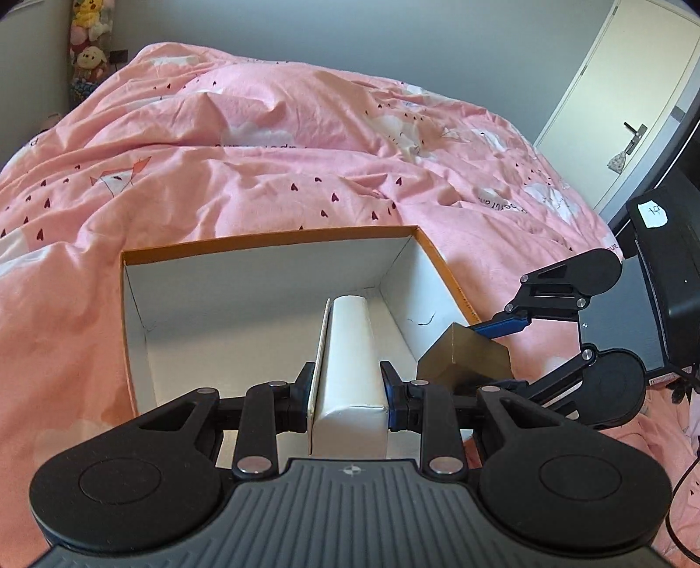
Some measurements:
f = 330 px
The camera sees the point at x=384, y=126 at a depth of 69.3cm.
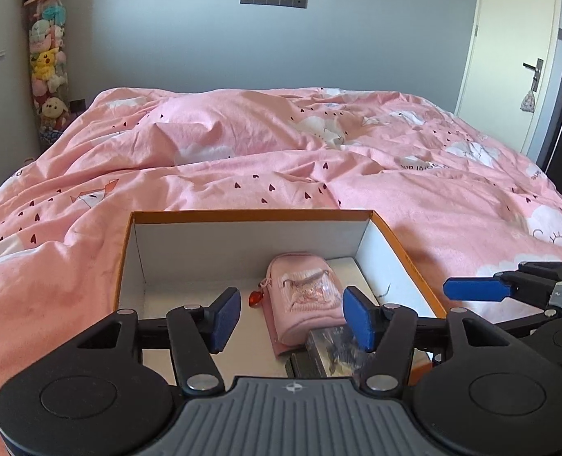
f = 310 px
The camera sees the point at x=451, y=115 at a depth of 125.5cm.
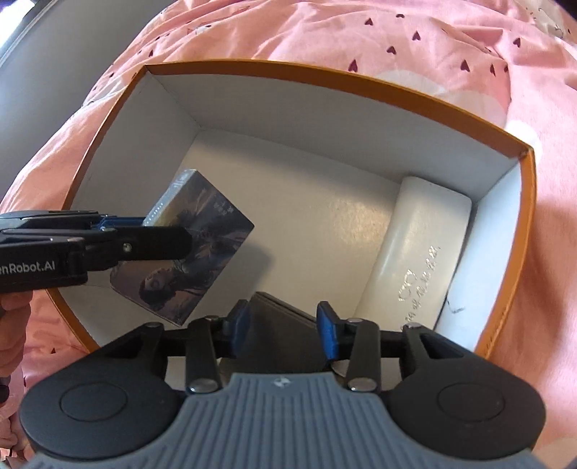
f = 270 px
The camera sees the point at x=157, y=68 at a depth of 17.9cm.
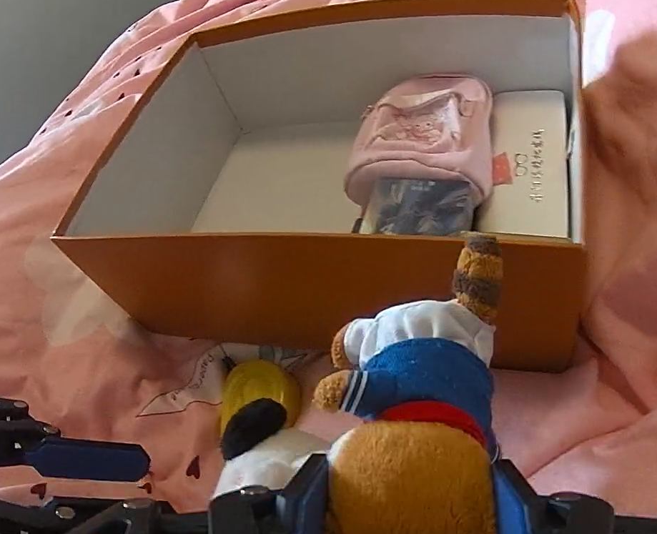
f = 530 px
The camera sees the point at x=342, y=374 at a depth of 14.8cm.
